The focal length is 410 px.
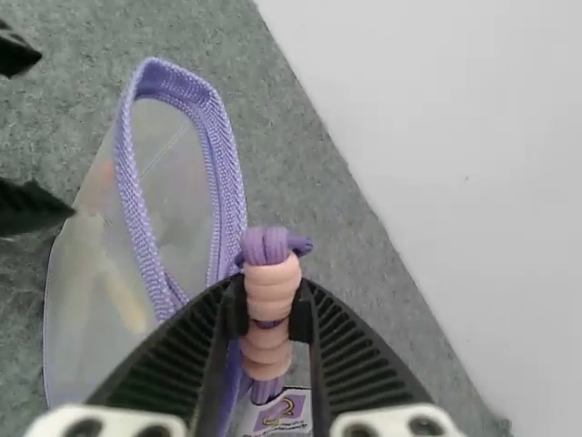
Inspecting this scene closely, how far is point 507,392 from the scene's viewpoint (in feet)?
1.931

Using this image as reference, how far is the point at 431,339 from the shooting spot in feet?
1.842

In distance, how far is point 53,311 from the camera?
27.5 cm

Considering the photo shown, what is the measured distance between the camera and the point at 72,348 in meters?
0.273

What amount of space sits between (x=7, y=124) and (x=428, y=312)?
51.8 cm

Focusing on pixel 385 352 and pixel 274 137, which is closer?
pixel 385 352

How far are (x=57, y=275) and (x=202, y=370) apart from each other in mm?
240

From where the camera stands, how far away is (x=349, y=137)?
0.516m

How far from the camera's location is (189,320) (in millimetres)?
105

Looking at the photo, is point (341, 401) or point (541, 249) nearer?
point (341, 401)

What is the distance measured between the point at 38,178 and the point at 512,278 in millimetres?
494

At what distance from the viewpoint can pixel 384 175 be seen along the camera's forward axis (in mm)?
519

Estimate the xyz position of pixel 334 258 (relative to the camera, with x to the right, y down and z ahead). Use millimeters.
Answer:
(40, 45, 476)

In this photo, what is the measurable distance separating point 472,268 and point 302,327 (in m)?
0.453

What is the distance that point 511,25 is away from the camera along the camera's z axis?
36.8cm

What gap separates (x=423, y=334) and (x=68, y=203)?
1.473 ft

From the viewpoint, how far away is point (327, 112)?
1.688 ft

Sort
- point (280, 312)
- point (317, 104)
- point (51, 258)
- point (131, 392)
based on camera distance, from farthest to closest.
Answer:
point (317, 104), point (51, 258), point (280, 312), point (131, 392)

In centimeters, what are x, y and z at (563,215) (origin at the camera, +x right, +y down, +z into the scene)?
(27.3, -0.4, 42.7)

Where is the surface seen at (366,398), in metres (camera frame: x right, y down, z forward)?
(0.013, 0.036, 0.082)

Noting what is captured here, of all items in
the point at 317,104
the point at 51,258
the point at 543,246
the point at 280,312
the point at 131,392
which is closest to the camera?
the point at 131,392

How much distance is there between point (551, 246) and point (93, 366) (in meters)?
0.453
